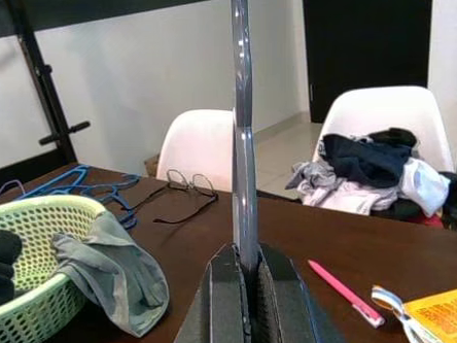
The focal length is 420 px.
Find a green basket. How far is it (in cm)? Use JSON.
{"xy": [18, 324], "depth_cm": 43.7}
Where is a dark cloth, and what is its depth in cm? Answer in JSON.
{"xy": [370, 164], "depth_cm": 90.7}
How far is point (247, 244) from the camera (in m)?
0.099
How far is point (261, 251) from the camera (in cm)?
9.8
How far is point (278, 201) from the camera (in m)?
0.734
